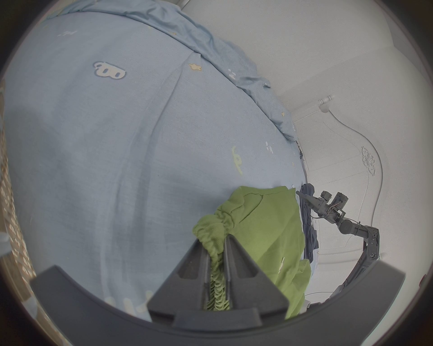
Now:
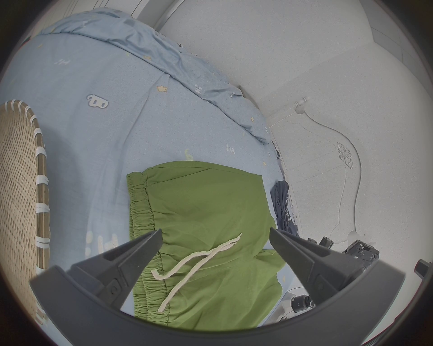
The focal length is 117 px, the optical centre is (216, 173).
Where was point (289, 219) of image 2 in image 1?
[311, 224]
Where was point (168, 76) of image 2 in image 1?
[198, 55]
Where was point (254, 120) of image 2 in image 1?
[284, 115]
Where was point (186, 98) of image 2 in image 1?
[222, 82]
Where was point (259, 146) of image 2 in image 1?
[287, 144]
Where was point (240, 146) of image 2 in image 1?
[275, 144]
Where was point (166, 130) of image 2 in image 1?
[208, 119]
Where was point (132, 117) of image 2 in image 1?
[162, 95]
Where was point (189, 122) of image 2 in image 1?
[230, 111]
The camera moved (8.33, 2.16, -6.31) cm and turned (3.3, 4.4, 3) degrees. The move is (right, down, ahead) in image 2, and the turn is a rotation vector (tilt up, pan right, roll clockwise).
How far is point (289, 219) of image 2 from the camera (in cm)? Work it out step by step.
Same point in image 1: (311, 224)
Lens distortion: too large to triangulate
Estimated depth: about 65.9 cm
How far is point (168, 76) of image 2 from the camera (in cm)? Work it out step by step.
Same point in image 1: (198, 55)
Lens distortion: too large to triangulate
Estimated depth: about 32.4 cm
